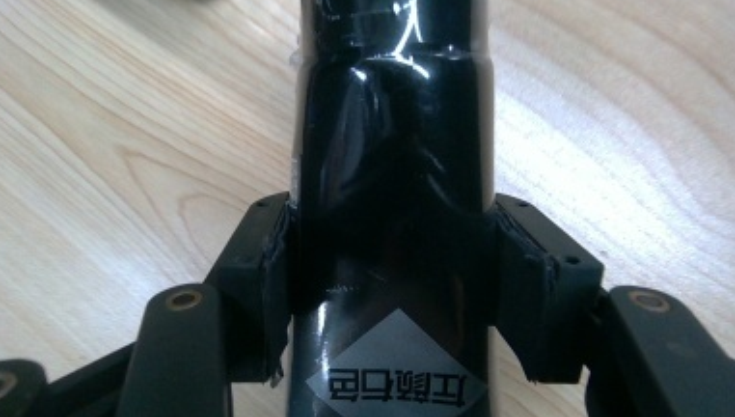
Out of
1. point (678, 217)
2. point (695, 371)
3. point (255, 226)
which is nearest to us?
point (695, 371)

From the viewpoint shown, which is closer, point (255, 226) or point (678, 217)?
point (255, 226)

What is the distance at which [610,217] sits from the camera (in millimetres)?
136

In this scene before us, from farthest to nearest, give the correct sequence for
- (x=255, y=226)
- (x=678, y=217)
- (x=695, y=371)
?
(x=678, y=217), (x=255, y=226), (x=695, y=371)

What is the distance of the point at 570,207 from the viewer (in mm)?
137

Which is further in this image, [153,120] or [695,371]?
[153,120]

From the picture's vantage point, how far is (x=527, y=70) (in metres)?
0.14

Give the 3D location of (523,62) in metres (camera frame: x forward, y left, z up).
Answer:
(0.138, -0.051, 0.048)

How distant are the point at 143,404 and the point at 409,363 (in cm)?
4.6

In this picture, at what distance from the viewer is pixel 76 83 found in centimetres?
15.2

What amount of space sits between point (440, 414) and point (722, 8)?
0.492 ft

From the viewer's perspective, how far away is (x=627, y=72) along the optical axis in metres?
0.14

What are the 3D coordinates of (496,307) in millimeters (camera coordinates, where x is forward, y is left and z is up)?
(87, -26, -20)

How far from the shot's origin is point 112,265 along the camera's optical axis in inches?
5.92

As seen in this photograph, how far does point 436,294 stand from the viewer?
0.08 m

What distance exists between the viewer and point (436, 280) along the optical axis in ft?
0.26

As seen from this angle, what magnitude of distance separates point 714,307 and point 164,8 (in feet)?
0.69

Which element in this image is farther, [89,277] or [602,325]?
[89,277]

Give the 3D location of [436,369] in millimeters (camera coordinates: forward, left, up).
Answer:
(80, -13, -30)

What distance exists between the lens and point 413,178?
0.08m

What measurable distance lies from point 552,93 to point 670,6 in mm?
45

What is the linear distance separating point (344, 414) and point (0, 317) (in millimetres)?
155

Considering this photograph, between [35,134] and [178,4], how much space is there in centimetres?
7.4
